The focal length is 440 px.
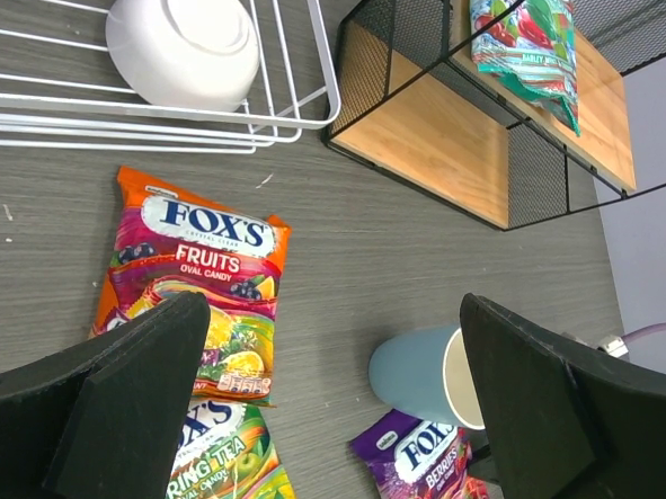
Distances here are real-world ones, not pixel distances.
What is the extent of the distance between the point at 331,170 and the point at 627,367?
37.4cm

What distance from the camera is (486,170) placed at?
0.567 metres

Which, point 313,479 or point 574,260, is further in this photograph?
point 574,260

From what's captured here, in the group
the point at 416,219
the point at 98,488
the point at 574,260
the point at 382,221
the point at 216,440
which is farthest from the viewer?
the point at 574,260

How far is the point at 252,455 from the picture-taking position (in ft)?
1.035

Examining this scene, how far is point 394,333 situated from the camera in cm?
44.5

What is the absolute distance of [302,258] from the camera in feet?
1.307

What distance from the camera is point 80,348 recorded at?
9.3 centimetres

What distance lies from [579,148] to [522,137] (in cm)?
24.5

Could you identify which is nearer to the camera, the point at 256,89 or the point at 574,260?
the point at 256,89

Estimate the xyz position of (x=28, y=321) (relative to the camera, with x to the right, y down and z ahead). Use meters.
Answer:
(-0.187, 0.044, 0.274)

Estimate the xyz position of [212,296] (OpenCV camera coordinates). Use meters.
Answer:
(-0.082, 0.032, 0.303)

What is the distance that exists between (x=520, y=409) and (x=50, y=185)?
311 millimetres

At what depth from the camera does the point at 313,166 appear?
0.426 m

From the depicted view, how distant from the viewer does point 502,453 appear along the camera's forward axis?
112 millimetres

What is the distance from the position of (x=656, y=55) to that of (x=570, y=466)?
0.557 metres

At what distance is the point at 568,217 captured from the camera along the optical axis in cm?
70.9

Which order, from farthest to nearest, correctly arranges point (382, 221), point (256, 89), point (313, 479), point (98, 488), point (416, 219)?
point (416, 219) → point (382, 221) → point (256, 89) → point (313, 479) → point (98, 488)

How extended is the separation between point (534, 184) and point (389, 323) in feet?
1.133

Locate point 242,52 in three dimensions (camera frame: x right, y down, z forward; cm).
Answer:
(-6.5, -14.2, 31.7)

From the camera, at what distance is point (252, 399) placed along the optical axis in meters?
0.313

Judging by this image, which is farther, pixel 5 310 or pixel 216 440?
pixel 216 440

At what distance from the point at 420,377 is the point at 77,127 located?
294 mm
